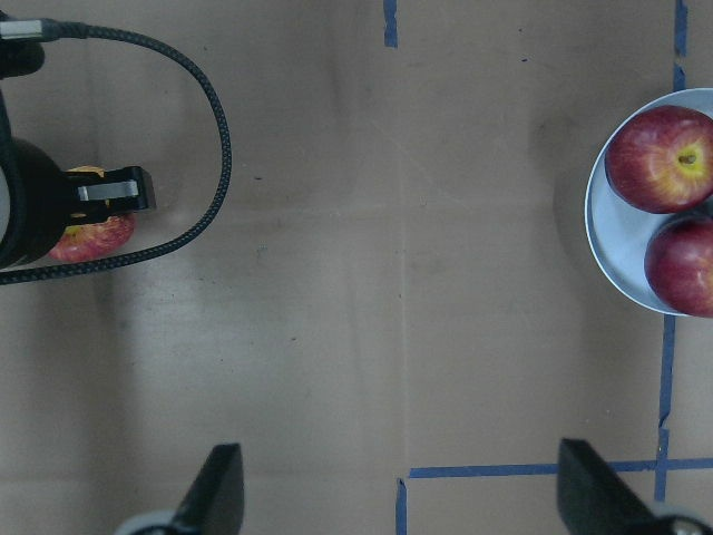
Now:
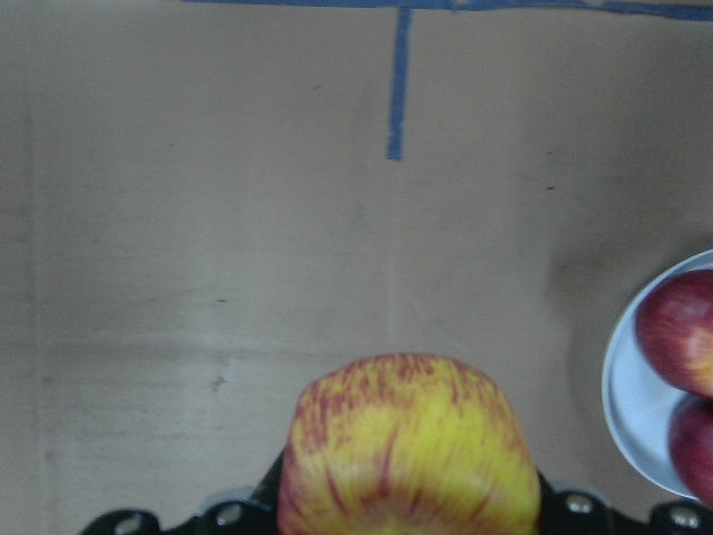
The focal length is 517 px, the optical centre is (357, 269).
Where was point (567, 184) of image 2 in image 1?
[539, 55]
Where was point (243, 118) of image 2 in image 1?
[266, 22]
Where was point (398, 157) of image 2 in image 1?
[395, 44]
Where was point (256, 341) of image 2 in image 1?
[290, 212]
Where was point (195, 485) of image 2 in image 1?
[247, 341]
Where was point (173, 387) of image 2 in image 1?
[223, 257]
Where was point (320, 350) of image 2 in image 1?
[343, 215]
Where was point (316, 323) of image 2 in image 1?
[339, 192]
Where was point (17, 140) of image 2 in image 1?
[82, 57]
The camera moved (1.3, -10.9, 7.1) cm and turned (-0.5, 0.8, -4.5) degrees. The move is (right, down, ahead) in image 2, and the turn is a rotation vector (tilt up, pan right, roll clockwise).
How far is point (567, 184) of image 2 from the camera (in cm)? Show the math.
Same point in image 1: (539, 55)
Lens distortion: small
Without the rotation = (539, 55) rotated by (0.5, -0.8, 4.5) degrees = (548, 65)
Parallax in y = 65 − 184 = -119 px
Pixels from centre = 65 − 269 = -204 px
Depth = (focal length × move down − pixels from centre × move ahead) ÷ parallax = (517 × (-10.9) − (-204) × 7.1) ÷ (-119) = (-5635.3 − (-1448.4)) ÷ (-119) = -4186.9 ÷ (-119) = 35.2 cm
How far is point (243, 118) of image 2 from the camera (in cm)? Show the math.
Same point in image 1: (266, 22)
Lens distortion: small
Without the rotation = (266, 22) rotated by (0.5, -0.8, 4.5) degrees = (278, 9)
Parallax in y = 9 − 118 = -109 px
Pixels from centre = 9 − 269 = -260 px
Depth = (focal length × move down − pixels from centre × move ahead) ÷ parallax = (517 × (-10.9) − (-260) × 7.1) ÷ (-109) = (-5635.3 − (-1846)) ÷ (-109) = -3789.3 ÷ (-109) = 34.8 cm
